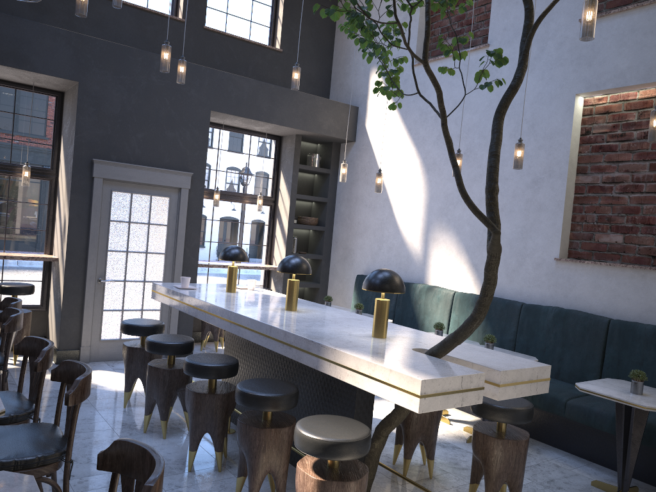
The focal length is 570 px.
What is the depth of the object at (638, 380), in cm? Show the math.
Opposite edges: (638, 369), (638, 394)
Real span ~ 17.5 cm
Apparent span = 394 - 369 = 25 px
Distance from the camera = focal length * real span / apparent span = 570 * 17.5 / 25 = 399.0 cm
